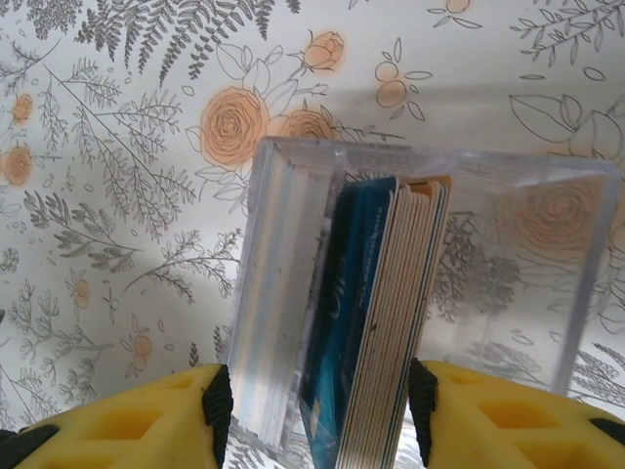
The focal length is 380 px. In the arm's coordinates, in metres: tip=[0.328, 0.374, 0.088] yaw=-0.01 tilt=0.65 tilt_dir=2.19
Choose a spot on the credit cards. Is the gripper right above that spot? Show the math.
Credit cards: at (376, 313)
Where the gripper would land: (337, 367)
Offset right in the image ~ 0.011 m
Offset up in the image ~ 0.014 m
Image right, in the arm's axes = (cos(yaw), sin(yaw)) = (cos(-0.01), sin(-0.01)) = (1.000, -0.010)
Image up, in the arm's axes = (-sin(yaw), cos(yaw)) = (0.010, 1.000)
Move = offset right * image right + offset up * image up = 0.011 * (1.000, -0.010) + 0.014 * (0.010, 1.000) = (0.011, 0.014) m
New position = tip + move = (0.328, 0.374) + (0.011, 0.014) = (0.339, 0.388) m
Distance to move = sqrt(0.011**2 + 0.014**2) = 0.018 m
Lined up (within 0.02 m)? 0.018 < 0.02, so yes
